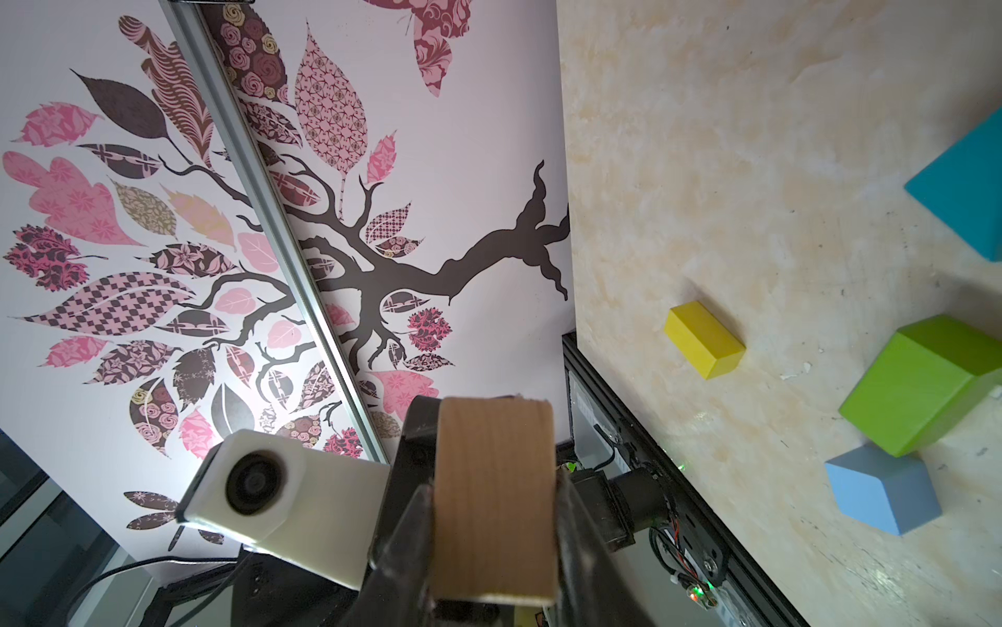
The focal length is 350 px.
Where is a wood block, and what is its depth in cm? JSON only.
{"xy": [496, 455], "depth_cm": 8.8}
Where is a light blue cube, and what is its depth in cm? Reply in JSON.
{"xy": [882, 486], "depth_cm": 19.2}
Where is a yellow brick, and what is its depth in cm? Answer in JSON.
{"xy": [707, 345], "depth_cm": 29.8}
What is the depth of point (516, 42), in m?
0.515
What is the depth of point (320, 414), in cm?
67.9
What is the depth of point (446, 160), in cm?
55.8
